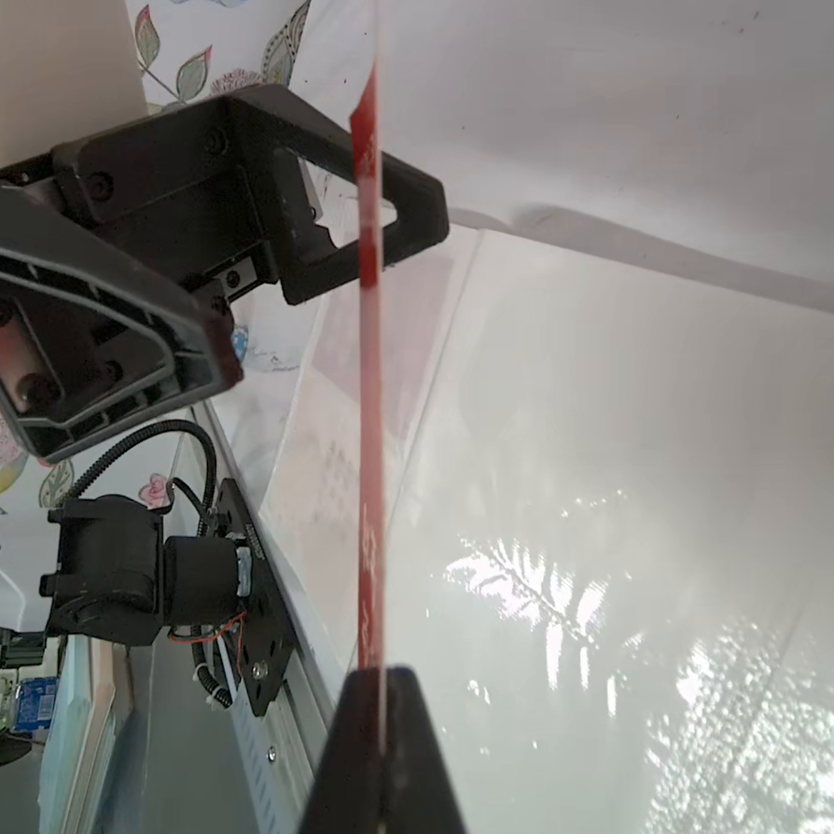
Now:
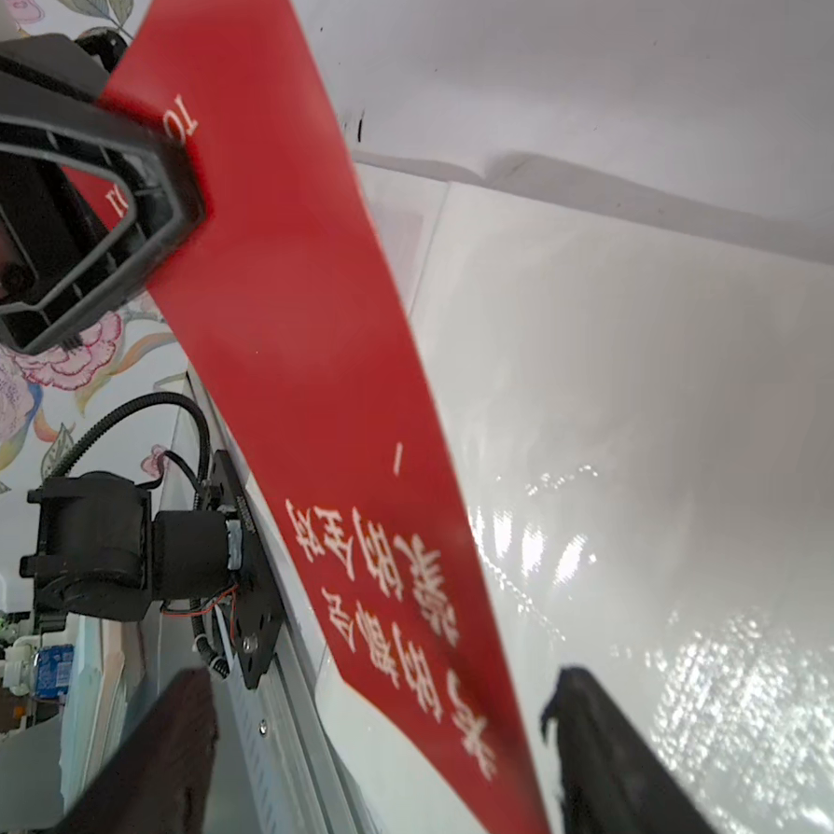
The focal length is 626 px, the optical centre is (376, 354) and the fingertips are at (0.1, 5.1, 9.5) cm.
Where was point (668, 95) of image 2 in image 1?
[689, 163]
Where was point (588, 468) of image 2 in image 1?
[617, 494]
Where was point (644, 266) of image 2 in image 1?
[664, 310]
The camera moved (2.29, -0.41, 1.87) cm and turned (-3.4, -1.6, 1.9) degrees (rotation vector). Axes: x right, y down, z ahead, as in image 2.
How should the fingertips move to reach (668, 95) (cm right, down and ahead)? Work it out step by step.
Same point in image 1: (689, 163)
Lens distortion: small
Corrected for the turn = (689, 163) rotated by (3.4, 1.6, -1.9) degrees = (711, 107)
Disparity in x = 711 - 668 = 43 px
Pixels from centre = 711 - 376 = 335 px
Depth = (focal length * move right - pixels from centre * move ahead) / disparity = (626 * 2.29 - 335 * 1.87) / 43 = (1433.54 - 626.45) / 43 = 807.09 / 43 = 18.8 cm
Right of the camera: about 8.7 cm
Down from the camera: about -7.2 cm
From the fingertips = (right, down, depth) - fingertips = (8.7, -7.2, 18.8) - (0.1, 5.1, 9.5) = (8.6, -12.3, 9.3) cm
Would the fingertips close on that exact spot? no
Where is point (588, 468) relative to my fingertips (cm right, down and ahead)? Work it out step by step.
Same point in image 1: (617, 494)
Lens distortion: small
Corrected for the turn = (617, 494) rotated by (3.4, 1.6, -1.9) degrees = (638, 448)
Disparity in x = 638 - 588 = 50 px
Pixels from centre = 638 - 376 = 262 px
Depth = (focal length * move right - pixels from centre * move ahead) / disparity = (626 * 2.29 - 262 * 1.87) / 50 = (1433.54 - 489.94) / 50 = 943.6 / 50 = 18.9 cm
Right of the camera: about 6.4 cm
Down from the camera: about 3.2 cm
From the fingertips = (right, down, depth) - fingertips = (6.4, 3.2, 18.9) - (0.1, 5.1, 9.5) = (6.3, -1.9, 9.4) cm
Would the fingertips close on that exact spot? no
